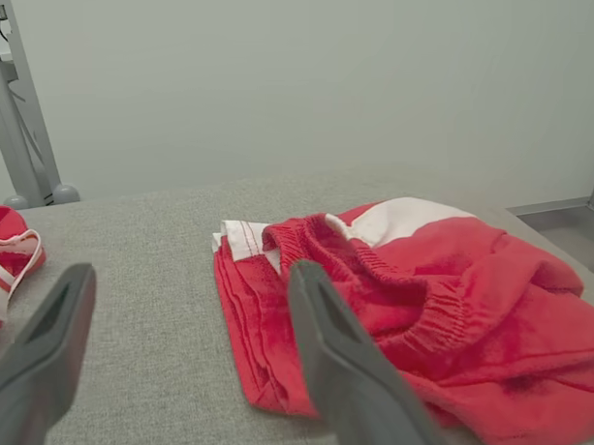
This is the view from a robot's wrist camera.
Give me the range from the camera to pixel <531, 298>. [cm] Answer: Approximately 23.6 cm.
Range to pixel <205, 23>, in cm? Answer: Approximately 61.7 cm.
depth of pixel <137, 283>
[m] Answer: Approximately 0.280 m.
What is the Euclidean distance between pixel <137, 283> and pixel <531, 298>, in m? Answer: Approximately 0.200 m.
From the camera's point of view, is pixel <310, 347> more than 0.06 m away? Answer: Yes.
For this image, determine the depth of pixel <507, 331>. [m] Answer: Approximately 0.225 m.
